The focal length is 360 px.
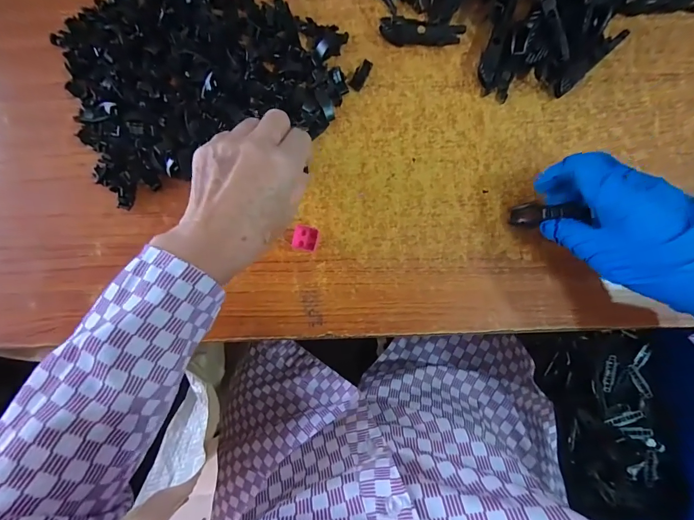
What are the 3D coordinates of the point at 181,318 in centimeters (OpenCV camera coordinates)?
(-10.3, 3.6, 22.4)

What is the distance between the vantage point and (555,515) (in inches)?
7.72

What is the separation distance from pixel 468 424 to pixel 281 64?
377mm

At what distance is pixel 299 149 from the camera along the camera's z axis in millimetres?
277

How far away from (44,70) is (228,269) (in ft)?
0.894

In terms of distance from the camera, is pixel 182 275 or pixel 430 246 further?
pixel 430 246

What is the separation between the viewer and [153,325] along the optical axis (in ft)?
0.711

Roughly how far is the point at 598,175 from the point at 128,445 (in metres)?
0.352

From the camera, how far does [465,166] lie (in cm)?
33.0

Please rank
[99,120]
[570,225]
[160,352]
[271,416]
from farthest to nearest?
[271,416], [99,120], [570,225], [160,352]

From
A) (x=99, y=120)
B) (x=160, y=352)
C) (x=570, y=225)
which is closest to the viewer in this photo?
(x=160, y=352)

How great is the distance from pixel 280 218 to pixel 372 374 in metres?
0.216

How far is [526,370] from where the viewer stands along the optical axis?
42.7cm

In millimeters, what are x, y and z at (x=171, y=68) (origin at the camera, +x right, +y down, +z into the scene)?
(-156, -170, 321)

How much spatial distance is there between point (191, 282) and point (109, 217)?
0.530 ft

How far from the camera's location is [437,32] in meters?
0.318

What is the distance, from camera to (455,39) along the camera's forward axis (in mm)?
329

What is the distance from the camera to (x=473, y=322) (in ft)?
1.071

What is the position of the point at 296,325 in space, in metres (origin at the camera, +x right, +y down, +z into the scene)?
(-0.046, 0.060, 0.329)

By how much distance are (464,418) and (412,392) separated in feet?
0.175

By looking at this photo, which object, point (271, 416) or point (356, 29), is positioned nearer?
point (356, 29)

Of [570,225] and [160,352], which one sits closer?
[160,352]

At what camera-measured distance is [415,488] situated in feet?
0.728
